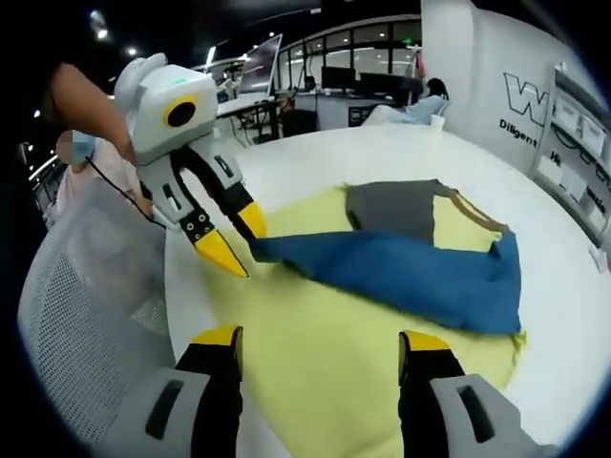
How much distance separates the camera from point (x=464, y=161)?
The depth is 47.4 cm.

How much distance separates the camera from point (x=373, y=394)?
The depth is 11.9 cm.

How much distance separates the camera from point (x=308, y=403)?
The depth is 11.7 cm.

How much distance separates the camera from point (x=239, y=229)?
The depth is 17.1 cm.

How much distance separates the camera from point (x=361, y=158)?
The depth is 42.6 cm.

